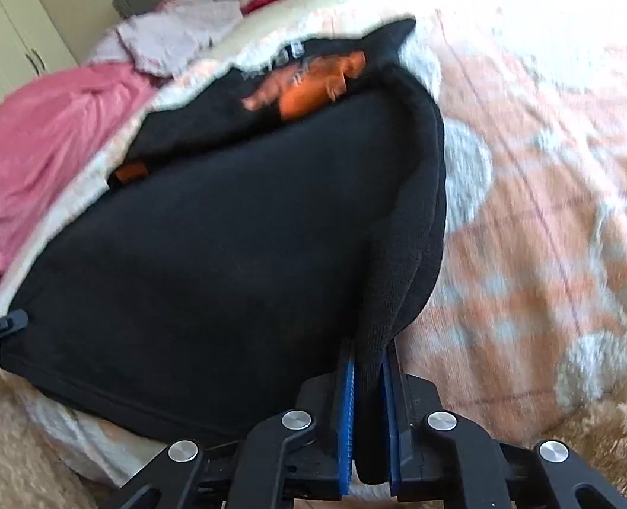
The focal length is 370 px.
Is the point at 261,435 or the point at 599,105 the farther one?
the point at 599,105

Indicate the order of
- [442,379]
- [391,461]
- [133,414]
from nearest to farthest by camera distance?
1. [391,461]
2. [442,379]
3. [133,414]

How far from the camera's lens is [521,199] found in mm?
147

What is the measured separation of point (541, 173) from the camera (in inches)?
5.85

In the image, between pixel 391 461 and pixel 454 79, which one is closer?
pixel 391 461

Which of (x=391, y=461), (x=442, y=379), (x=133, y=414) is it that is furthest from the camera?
(x=133, y=414)

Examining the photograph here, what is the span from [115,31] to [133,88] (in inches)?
11.50

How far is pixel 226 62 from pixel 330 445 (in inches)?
29.55

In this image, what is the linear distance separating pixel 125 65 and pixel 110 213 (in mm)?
821

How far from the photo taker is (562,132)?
0.515ft

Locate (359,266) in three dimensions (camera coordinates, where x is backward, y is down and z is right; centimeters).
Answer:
(-16.2, 0.6, 2.0)

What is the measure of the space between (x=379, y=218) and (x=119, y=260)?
0.196 metres

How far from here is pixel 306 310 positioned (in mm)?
162

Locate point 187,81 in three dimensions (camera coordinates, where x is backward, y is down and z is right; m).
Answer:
(-0.671, -0.357, -0.274)

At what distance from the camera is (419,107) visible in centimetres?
19.9

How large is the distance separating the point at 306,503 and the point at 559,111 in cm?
26.9

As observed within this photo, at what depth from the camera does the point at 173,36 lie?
998 millimetres

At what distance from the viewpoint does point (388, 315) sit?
0.117 m

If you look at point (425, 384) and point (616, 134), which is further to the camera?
point (616, 134)

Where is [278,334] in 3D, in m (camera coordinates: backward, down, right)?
(-0.163, 0.036, -0.016)

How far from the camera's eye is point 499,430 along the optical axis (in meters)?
0.119

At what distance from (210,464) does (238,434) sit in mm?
97

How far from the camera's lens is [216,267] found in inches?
7.81
